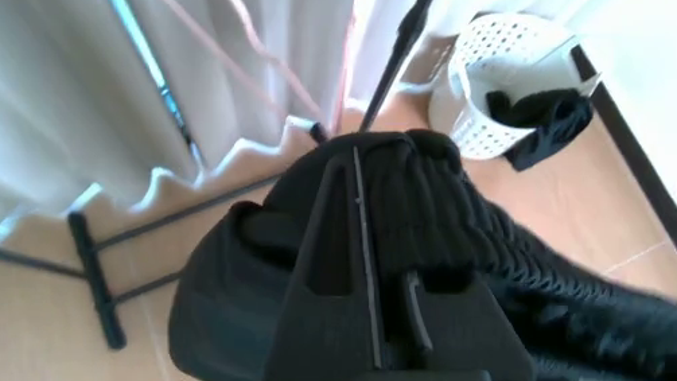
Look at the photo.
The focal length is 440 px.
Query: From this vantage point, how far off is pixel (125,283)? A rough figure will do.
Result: 1.25 metres.
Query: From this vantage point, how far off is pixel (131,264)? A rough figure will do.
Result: 1.26 metres.
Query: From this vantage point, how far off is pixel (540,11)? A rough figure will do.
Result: 1.32 metres.
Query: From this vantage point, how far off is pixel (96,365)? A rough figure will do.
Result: 1.18 metres.
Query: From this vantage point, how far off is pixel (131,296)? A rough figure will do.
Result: 1.23 metres.
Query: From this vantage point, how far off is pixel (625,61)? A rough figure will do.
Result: 1.46 metres.
